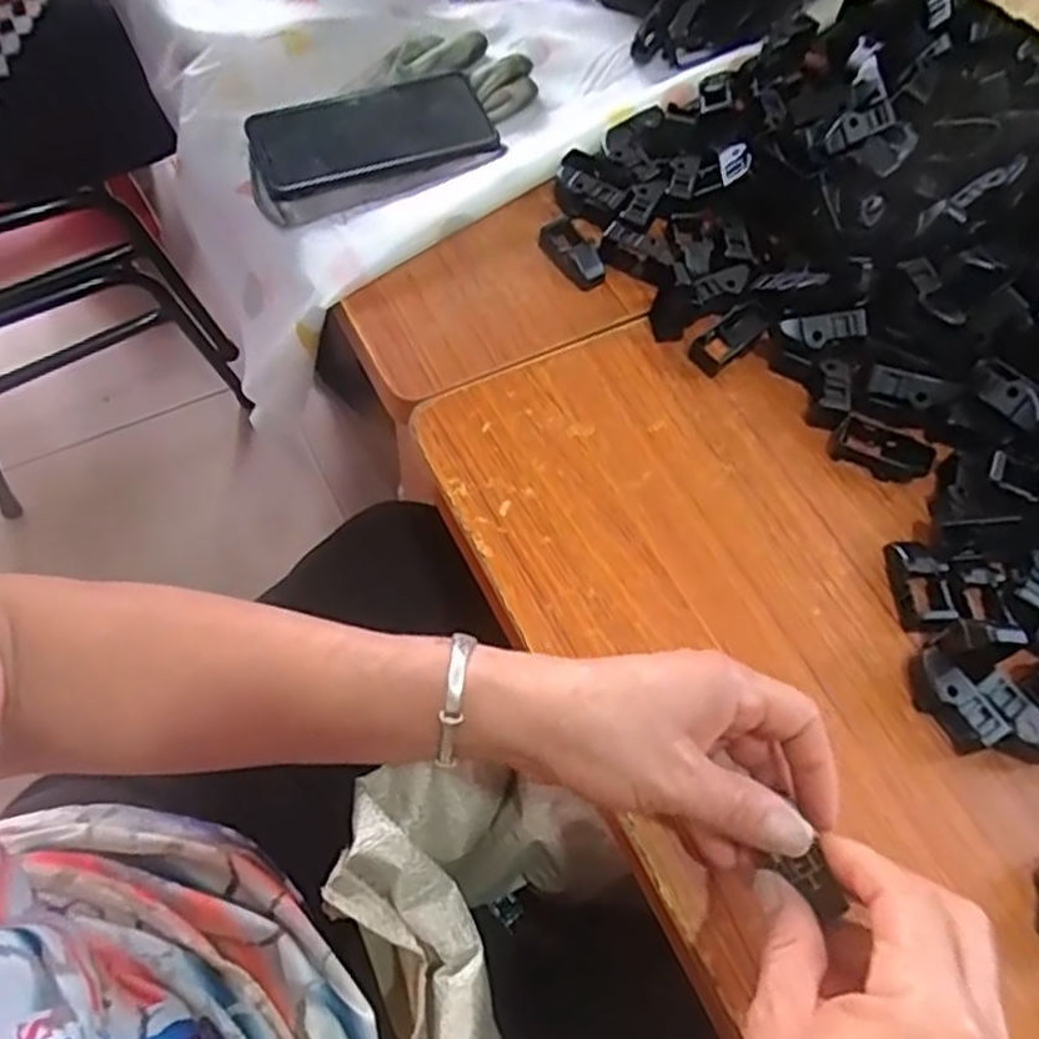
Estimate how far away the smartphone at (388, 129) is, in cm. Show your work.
Edges: (252, 161), (483, 107)
True size across the line of sight ≈ 16.3 cm
Size in pixels = √((483 − 252)² + (161 − 107)²) = 237 px
Focal length ≈ 810 px
Distance = focal length × true size / size in pixels = 810 × 16.3 / 237 = 55.7 cm
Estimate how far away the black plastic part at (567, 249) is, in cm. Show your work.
Edges: (545, 224), (602, 282)
True size across the line of sight ≈ 5.2 cm
Size in pixels = √((602 − 545)² + (282 − 224)²) = 81 px
Distance = focal length × true size / size in pixels = 810 × 5.2 / 81 = 52.0 cm
